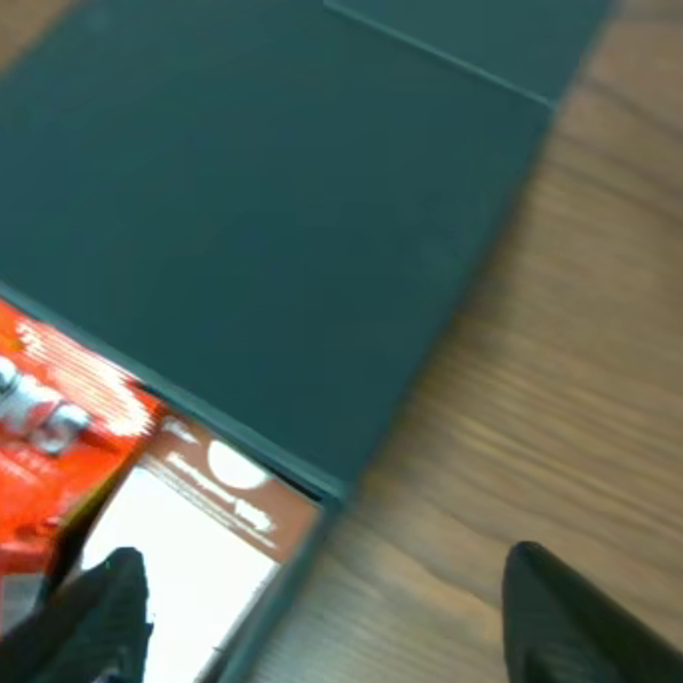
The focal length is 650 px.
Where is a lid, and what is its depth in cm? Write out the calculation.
Position in the image: (224, 180)
Opposite edges: (19, 63), (451, 309)
Span in pixels = sqrt((451 - 19)^2 + (309 - 63)^2) = 497 px
Actual span: about 19.5 cm
Depth = focal length * actual span / span in pixels = 650 * 19.5 / 497 = 25.5 cm
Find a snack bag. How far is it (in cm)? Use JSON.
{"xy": [6, 422], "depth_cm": 23.1}
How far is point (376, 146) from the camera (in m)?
0.251
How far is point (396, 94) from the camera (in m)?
0.261
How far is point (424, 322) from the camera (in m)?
0.224
